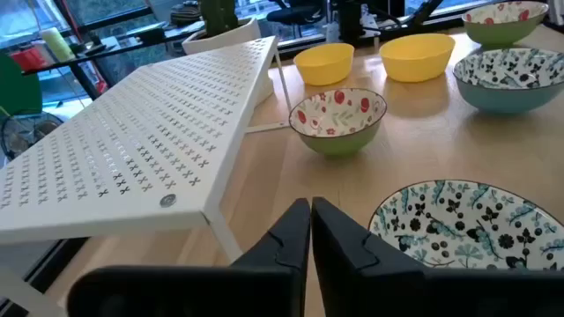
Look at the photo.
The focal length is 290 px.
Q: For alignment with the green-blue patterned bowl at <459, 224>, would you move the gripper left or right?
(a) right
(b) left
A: (a) right
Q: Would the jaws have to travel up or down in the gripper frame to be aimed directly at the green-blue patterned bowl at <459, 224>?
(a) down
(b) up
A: (a) down
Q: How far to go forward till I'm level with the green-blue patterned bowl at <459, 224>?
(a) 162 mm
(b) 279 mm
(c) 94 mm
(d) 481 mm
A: (c) 94 mm
